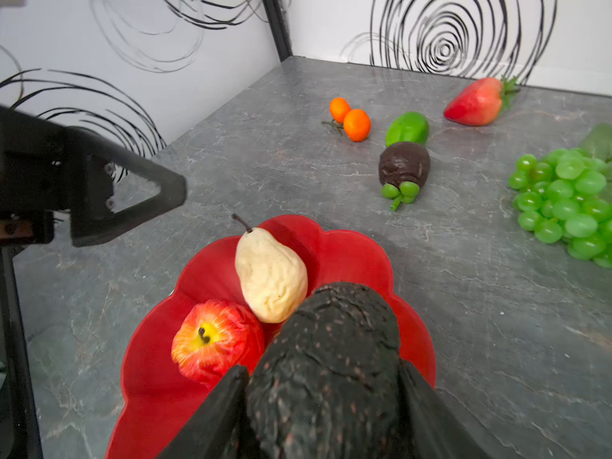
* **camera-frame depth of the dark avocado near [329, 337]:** 7.7 cm
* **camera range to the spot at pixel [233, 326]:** 20.8 cm
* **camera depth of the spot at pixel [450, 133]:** 36.1 cm
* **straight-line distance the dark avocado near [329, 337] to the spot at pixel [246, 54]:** 76.4 cm
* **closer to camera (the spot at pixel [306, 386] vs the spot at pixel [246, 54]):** The spot at pixel [306, 386]
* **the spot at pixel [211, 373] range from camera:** 19.9 cm
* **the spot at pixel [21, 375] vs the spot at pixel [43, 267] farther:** The spot at pixel [43, 267]
